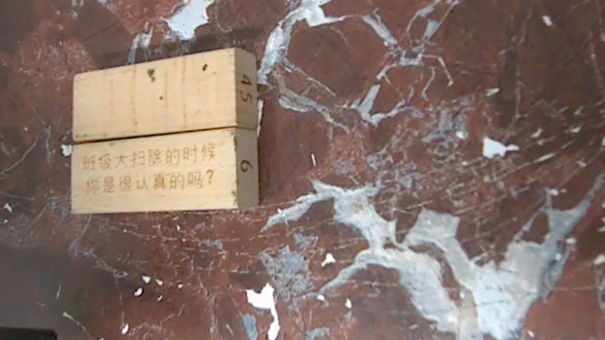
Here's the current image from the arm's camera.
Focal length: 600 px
The tan plank located at (195, 92) measures 2.5 centimeters across.
From the lens, the tan plank located at (195, 92) is about 20.5 centimeters away.
